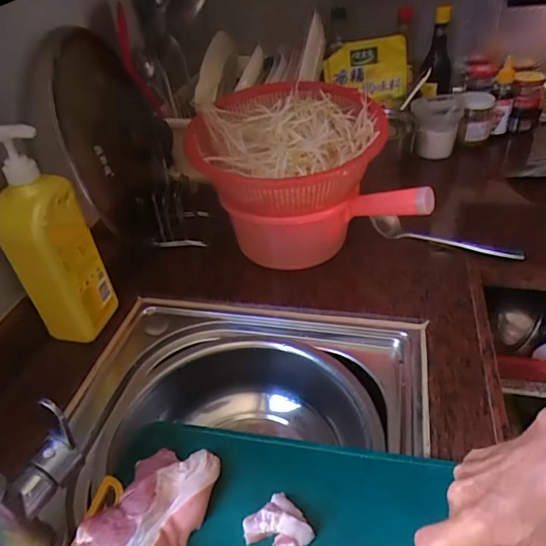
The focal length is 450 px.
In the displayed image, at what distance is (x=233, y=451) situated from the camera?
1.589 feet

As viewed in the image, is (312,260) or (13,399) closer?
(13,399)

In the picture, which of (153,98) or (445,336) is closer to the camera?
(445,336)

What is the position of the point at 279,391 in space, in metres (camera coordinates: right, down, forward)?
(0.009, 0.165, 0.626)

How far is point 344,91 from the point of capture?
0.669 meters

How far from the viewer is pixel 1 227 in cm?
51.5

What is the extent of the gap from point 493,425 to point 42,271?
21.13 inches

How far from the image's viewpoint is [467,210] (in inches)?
43.04

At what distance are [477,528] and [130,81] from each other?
2.452 feet

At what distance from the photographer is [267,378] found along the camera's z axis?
631 mm

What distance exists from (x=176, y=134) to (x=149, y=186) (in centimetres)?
11.4

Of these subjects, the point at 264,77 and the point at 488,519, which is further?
the point at 264,77

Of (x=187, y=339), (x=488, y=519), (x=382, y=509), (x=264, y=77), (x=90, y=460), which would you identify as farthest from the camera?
(x=264, y=77)

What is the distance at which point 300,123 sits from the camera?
623mm

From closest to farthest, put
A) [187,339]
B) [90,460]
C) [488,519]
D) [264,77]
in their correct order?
[488,519]
[90,460]
[187,339]
[264,77]

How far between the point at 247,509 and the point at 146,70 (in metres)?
0.722

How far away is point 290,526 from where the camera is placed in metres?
0.398

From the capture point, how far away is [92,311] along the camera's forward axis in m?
0.599

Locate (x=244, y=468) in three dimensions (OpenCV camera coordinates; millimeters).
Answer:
(-30, 203, 468)

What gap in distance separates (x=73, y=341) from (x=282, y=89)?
0.493m

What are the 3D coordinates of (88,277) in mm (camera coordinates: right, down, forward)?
(-241, 6, 585)

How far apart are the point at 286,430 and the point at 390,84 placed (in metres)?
0.793

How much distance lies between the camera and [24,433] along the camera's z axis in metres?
0.531
